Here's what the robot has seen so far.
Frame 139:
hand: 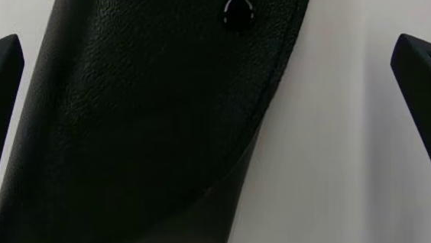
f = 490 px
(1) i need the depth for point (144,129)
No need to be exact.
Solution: ~5in
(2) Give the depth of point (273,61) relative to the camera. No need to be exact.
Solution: ~5in
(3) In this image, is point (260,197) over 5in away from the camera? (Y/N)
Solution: Y
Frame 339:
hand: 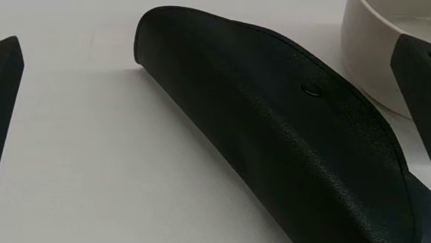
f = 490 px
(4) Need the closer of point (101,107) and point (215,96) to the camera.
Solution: point (215,96)
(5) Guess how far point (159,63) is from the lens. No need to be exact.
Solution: ~10in
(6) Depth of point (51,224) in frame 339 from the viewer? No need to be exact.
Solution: ~8in
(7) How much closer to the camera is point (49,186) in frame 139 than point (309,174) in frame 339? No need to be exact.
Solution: 2in
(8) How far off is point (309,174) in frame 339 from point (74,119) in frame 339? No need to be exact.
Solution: ~5in
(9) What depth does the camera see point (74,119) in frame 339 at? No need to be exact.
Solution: ~10in
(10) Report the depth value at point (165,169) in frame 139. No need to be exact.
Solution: ~5in
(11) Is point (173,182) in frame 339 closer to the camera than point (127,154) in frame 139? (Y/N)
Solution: N
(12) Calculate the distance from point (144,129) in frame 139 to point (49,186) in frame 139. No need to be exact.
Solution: ~1in
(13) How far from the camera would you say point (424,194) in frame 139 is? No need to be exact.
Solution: ~7in
